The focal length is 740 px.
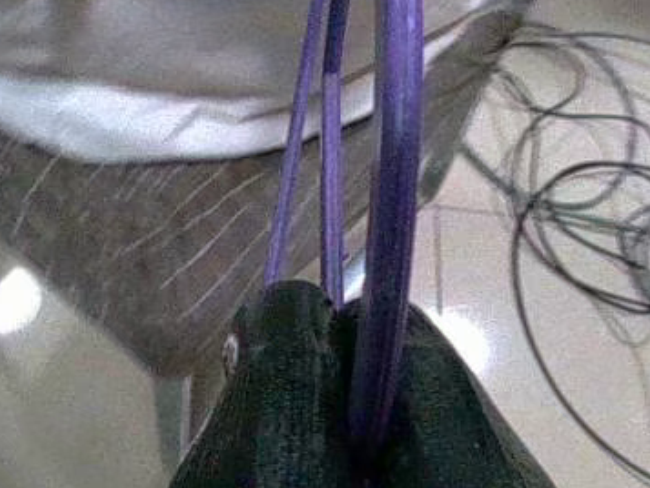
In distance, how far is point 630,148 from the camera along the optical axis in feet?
3.356

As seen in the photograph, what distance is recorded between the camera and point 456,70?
0.508 m

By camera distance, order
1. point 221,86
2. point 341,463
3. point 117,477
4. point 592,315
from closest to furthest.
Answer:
point 341,463 → point 221,86 → point 117,477 → point 592,315

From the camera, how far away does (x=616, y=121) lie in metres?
1.041

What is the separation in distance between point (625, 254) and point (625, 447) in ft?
0.807

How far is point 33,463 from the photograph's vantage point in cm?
72.3

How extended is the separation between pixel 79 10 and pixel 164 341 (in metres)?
0.170

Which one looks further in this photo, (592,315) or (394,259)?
(592,315)

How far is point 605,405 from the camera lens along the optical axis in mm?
850

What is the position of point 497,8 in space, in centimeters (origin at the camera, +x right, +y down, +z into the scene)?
(12.4, -17.0, 54.0)

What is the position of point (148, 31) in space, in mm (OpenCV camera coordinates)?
(-81, -97, 333)

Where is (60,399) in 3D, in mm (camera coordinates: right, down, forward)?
(-279, 165, 756)

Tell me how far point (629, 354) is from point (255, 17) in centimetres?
71.0

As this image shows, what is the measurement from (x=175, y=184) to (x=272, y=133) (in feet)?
0.201

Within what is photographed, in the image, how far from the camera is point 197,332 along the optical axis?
1.267 feet

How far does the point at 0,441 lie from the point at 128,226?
452mm

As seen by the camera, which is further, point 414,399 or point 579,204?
point 579,204

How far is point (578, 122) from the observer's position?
1.031 m

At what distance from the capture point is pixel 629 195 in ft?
3.239

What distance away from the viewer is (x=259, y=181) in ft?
1.376

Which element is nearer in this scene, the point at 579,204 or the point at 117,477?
the point at 117,477

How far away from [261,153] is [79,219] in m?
0.109

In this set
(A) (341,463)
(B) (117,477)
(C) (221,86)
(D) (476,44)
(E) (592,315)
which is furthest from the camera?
(E) (592,315)
